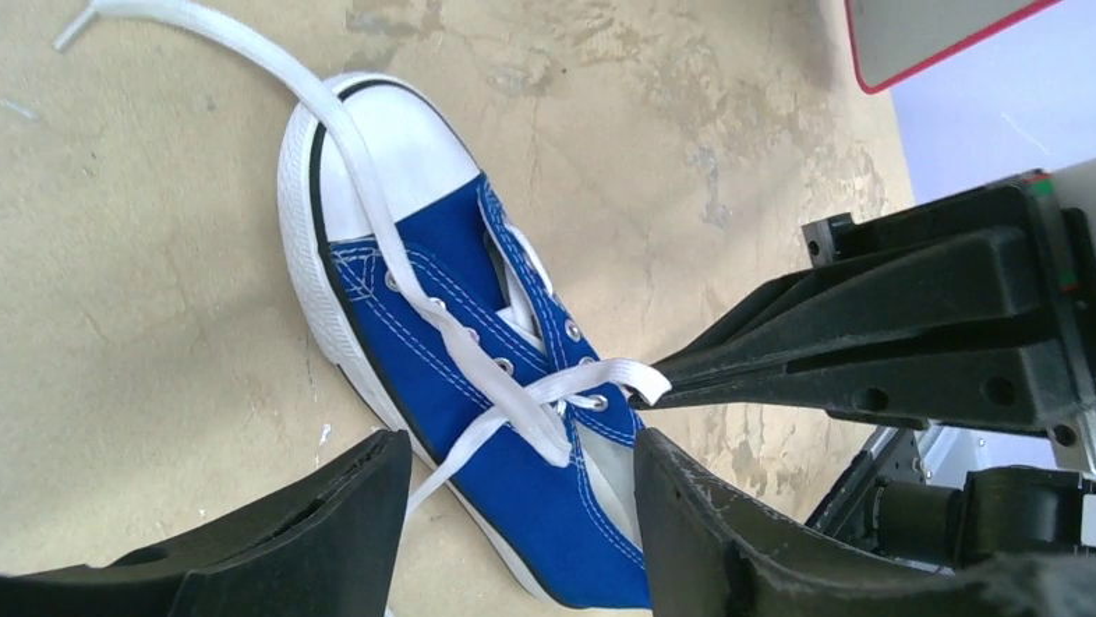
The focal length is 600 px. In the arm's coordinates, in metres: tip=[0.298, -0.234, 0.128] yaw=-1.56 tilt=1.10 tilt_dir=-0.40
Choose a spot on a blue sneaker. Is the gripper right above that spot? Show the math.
Blue sneaker: pixel (544, 496)
Going straight down, the gripper lands at: (349, 431)
Error right in the image ~ 0.071 m
Error up in the image ~ -0.027 m
Image right, in the arm's axes = (cos(yaw), sin(yaw)) = (cos(-1.56), sin(-1.56)) = (0.011, -1.000)
Image up, in the arm's axes = (-sin(yaw), cos(yaw)) = (1.000, 0.011)
Move = error right * image right + error up * image up = 0.071 * (0.011, -1.000) + (-0.027) * (1.000, 0.011) = (-0.026, -0.071) m
Goal = tip + move = (0.298, -0.234) + (-0.026, -0.071) = (0.272, -0.305) m
Distance to move = sqrt((-0.026)**2 + (-0.071)**2) = 0.076 m
Lined up (within 0.02 m)? 0.076 >= 0.02, so no
